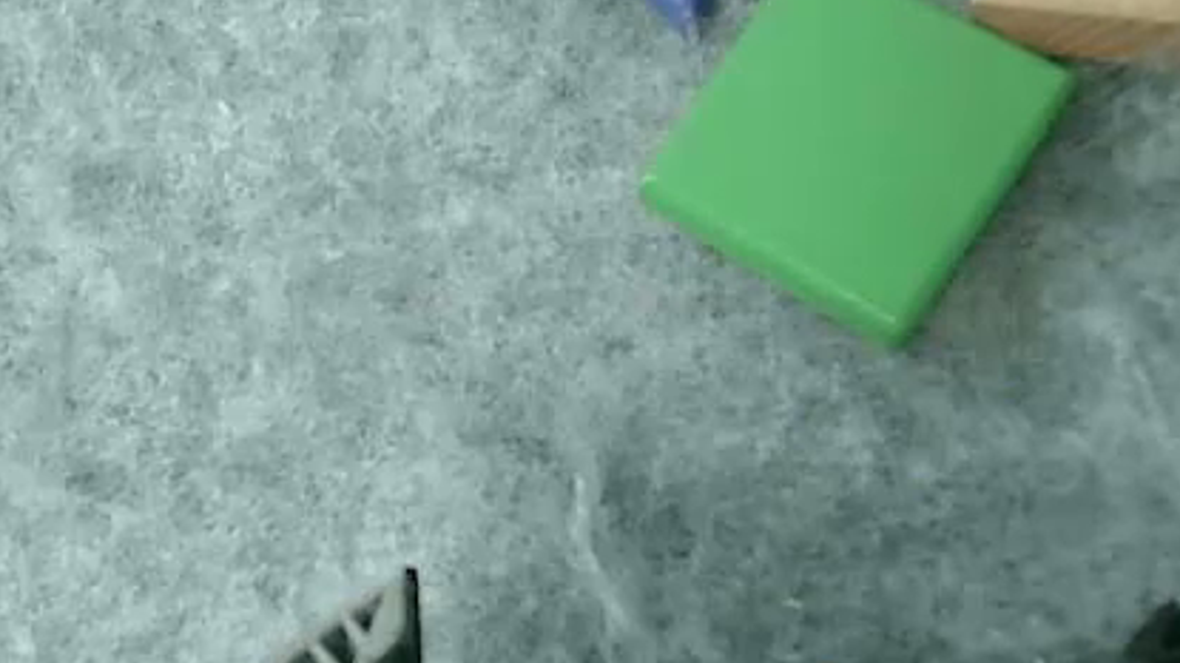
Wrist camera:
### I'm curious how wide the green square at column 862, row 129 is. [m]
It's about 0.035 metres across.

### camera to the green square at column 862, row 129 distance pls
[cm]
I'd estimate 14.3 centimetres.

